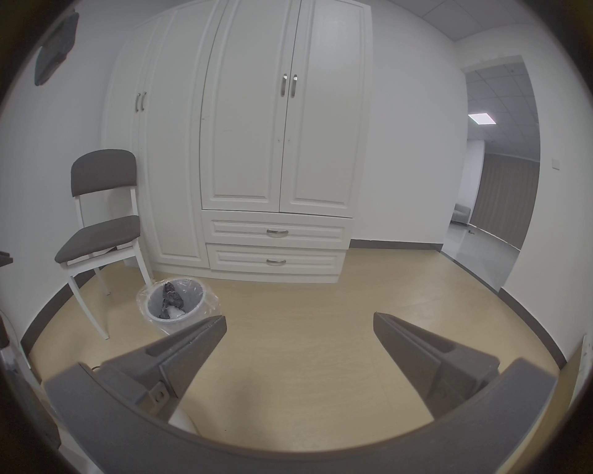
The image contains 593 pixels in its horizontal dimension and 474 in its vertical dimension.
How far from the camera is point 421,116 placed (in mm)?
1033

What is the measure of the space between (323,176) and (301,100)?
370 millimetres

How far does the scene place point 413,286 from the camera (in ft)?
3.325

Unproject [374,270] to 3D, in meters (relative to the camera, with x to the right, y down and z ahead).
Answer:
(0.617, 0.267, 1.190)

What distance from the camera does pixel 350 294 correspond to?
3.023ft

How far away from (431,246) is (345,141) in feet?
6.069

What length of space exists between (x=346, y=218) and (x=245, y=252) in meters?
0.571

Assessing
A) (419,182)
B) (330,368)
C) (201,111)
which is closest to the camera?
(330,368)

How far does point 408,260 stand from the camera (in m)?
1.395

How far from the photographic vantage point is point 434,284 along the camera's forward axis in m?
1.029

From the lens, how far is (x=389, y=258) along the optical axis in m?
1.398

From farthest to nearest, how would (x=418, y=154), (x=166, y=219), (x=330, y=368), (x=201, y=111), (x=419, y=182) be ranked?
(x=419, y=182), (x=418, y=154), (x=166, y=219), (x=201, y=111), (x=330, y=368)

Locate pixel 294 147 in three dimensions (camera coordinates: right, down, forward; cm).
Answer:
(-1.2, -40.7, 66.8)

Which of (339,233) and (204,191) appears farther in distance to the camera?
(339,233)

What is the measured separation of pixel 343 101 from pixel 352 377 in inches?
45.92

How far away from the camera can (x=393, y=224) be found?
58.01 inches

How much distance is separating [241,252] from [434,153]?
6.430 feet

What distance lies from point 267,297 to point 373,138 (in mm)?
1433

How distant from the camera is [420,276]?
1.141 meters

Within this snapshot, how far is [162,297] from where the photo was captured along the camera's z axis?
18.69 inches

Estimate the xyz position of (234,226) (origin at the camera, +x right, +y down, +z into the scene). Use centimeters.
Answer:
(-31.8, -5.5, 77.9)

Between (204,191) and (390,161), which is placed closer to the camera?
(204,191)
